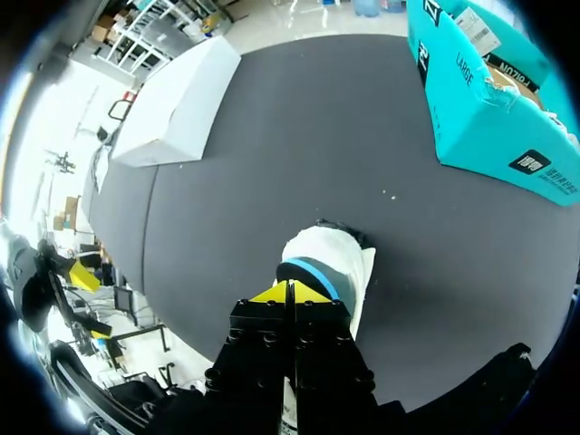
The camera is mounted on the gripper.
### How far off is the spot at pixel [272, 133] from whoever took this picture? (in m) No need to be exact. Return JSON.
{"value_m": 0.28}

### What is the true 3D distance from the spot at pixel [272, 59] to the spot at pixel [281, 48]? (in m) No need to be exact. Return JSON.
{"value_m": 0.04}

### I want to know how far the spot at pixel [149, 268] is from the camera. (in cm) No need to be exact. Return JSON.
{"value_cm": 37}

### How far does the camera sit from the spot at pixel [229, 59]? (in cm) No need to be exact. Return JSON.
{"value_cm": 32}

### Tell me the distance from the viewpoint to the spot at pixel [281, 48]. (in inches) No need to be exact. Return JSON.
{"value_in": 12}

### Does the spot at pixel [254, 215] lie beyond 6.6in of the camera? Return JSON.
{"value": true}

